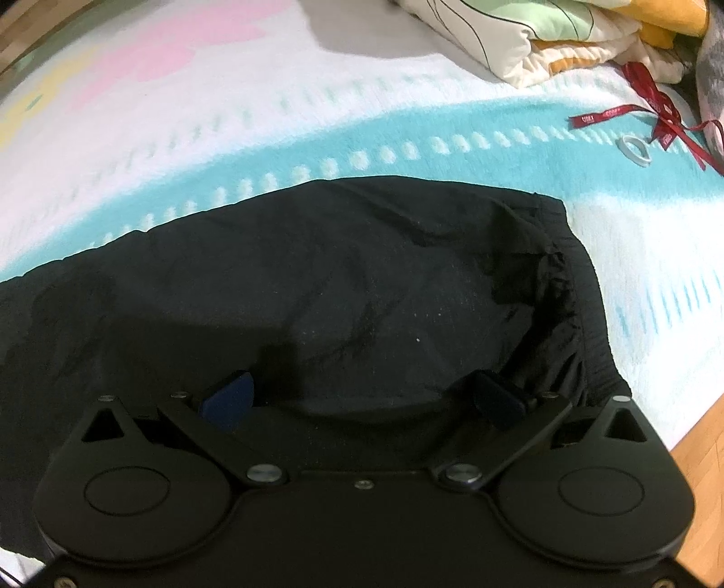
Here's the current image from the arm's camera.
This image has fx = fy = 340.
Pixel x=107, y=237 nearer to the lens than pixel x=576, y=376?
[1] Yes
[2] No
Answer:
2
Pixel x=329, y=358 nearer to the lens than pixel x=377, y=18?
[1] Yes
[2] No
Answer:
1
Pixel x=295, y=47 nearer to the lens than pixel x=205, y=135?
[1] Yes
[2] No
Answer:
2
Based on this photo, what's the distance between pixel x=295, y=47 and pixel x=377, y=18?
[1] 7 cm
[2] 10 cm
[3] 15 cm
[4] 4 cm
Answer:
2
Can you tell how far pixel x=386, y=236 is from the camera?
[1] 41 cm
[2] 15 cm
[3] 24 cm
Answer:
2
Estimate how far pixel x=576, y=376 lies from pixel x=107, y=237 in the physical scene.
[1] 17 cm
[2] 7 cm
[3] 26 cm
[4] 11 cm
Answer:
3
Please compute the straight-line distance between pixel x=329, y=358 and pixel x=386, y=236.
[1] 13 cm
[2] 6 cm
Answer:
2
